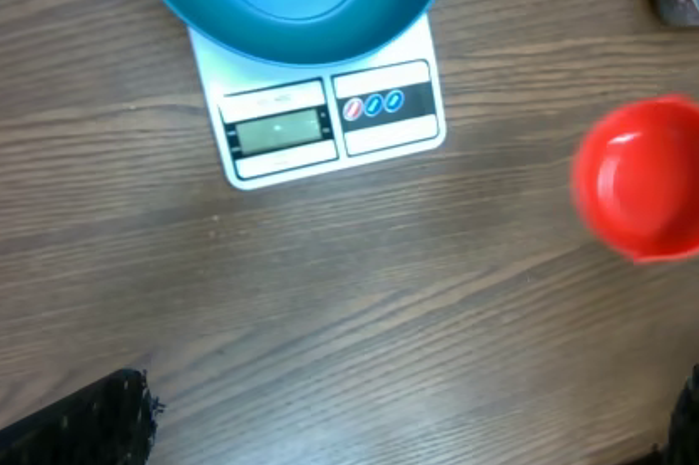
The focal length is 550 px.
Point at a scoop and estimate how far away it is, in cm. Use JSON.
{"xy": [671, 185], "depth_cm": 22.1}
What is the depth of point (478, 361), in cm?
43.0
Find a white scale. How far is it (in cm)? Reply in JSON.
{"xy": [308, 121], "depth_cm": 35.9}
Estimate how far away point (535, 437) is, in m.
0.452
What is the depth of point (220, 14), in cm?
31.0
